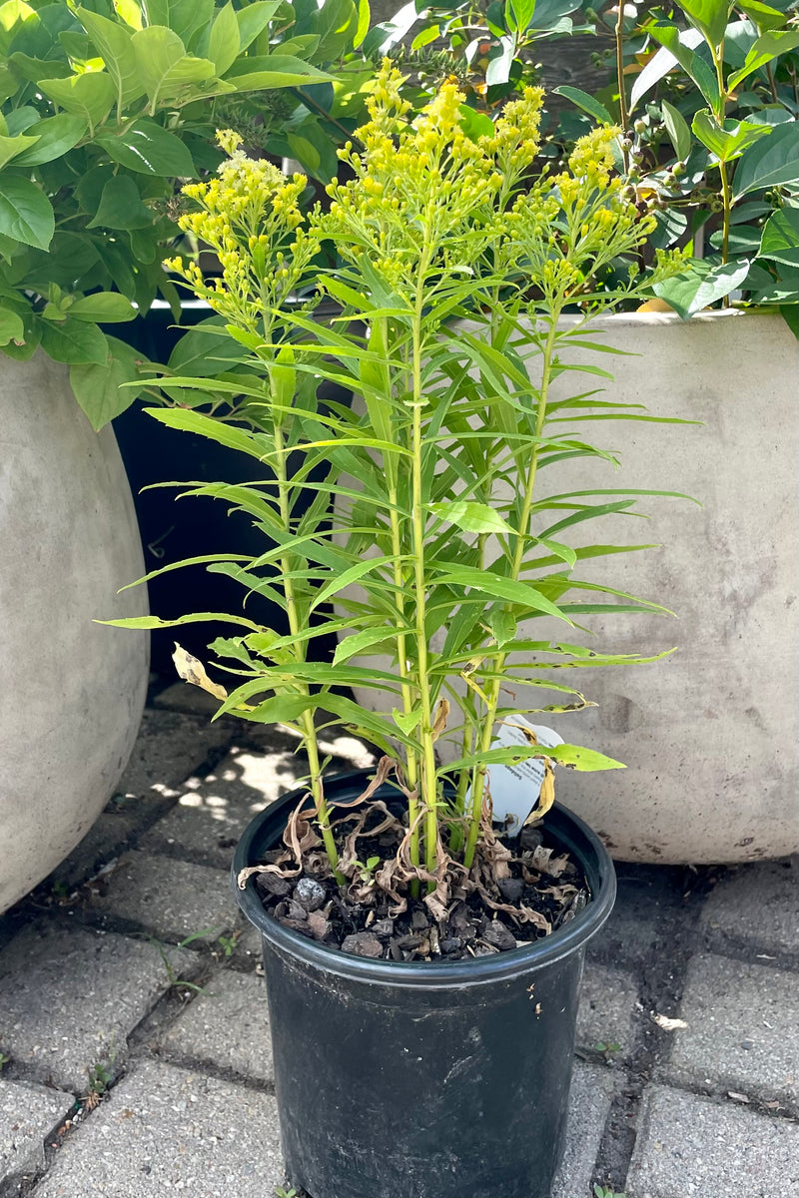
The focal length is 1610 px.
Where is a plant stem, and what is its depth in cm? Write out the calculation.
Position in the image: (420, 594)
Endpoints: (420, 264), (430, 887)
Apparent span = √((430 - 420)² + (887 - 264)²) = 623 px
Real span ≈ 35.7 cm
Distance from the camera = focal length · real span / apparent span = 1610 · 35.7 / 623 = 92.3 cm
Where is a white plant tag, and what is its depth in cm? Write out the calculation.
Position in the image: (520, 775)
Endpoints: (506, 831), (527, 720)
Apparent span = √((527 - 506)² + (831 - 720)²) = 113 px
Real span ≈ 7.3 cm
Distance from the camera = focal length · real span / apparent span = 1610 · 7.3 / 113 = 104.0 cm
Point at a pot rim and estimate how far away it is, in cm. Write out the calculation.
Position in the image: (420, 968)
Endpoints: (234, 893), (604, 917)
Apparent span = √((604 - 234)² + (917 - 893)²) = 371 px
Real span ≈ 20.5 cm
Distance from the camera = focal length · real span / apparent span = 1610 · 20.5 / 371 = 89.0 cm
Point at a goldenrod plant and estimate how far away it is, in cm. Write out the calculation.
Position in the image: (415, 447)
Endpoints: (398, 76), (415, 891)
Apparent span = √((415 - 398)² + (891 - 76)²) = 815 px
Real span ≈ 45.7 cm
Distance from the camera = focal length · real span / apparent span = 1610 · 45.7 / 815 = 90.3 cm
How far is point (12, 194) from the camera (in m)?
0.928
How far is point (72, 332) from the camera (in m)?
1.024
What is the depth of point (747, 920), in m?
1.230
